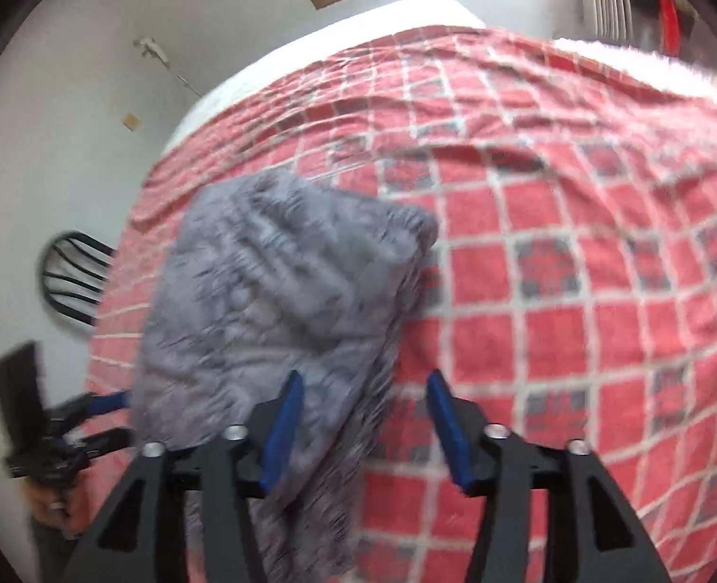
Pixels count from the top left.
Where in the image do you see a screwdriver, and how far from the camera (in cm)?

I can't see the screwdriver here.

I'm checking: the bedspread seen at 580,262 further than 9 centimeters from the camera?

Yes

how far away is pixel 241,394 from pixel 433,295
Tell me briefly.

13.2 centimeters

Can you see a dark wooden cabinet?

No

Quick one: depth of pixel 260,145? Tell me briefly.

Maybe 37.3 centimeters.

